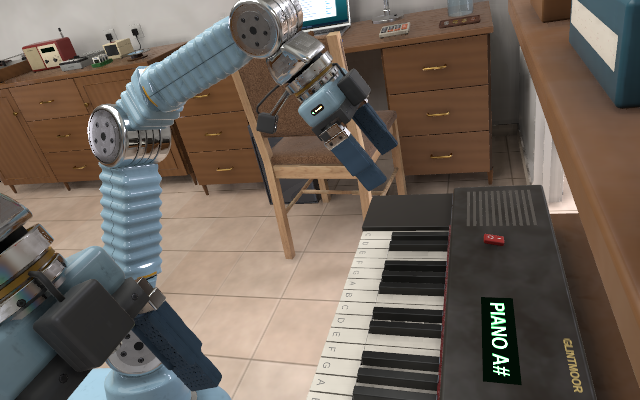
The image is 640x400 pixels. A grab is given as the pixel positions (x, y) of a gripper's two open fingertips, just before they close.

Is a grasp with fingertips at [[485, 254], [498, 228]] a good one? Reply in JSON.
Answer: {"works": true}

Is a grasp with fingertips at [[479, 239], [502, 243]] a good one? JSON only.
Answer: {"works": false, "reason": "slips"}

